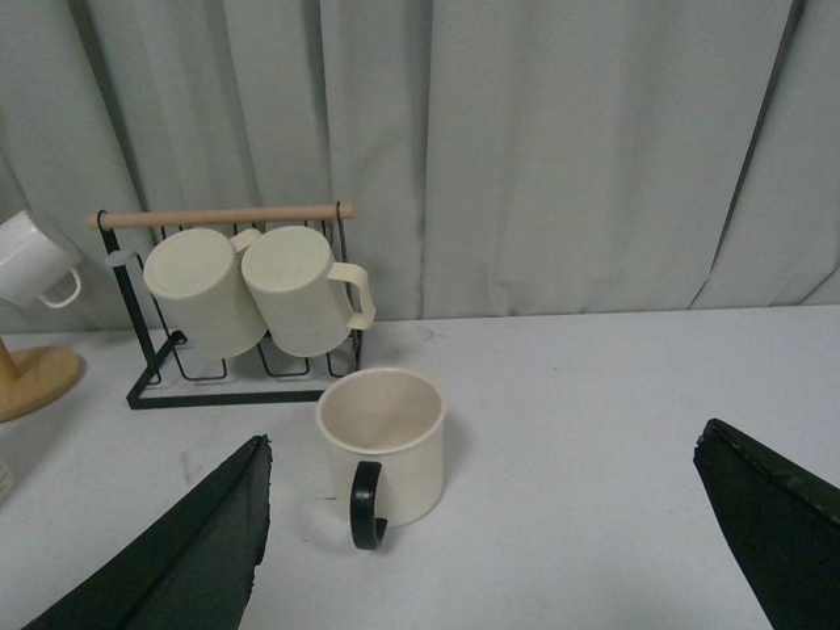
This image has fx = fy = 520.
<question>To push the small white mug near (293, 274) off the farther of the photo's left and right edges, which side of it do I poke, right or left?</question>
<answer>left</answer>
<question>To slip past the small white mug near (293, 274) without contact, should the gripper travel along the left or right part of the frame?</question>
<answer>right</answer>
